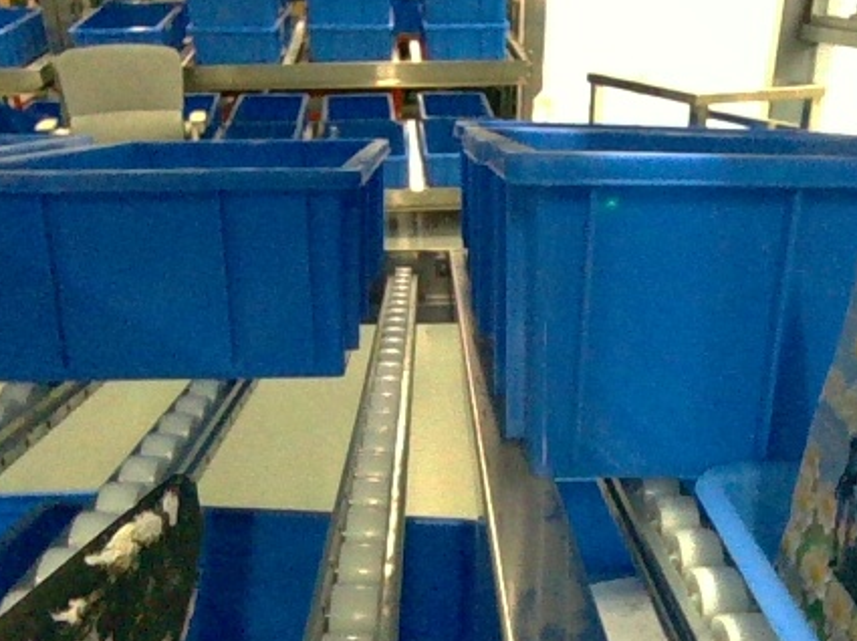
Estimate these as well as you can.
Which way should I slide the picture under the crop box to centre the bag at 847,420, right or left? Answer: left
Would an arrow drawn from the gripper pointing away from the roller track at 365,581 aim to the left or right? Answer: right
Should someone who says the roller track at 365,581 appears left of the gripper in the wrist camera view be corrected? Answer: no
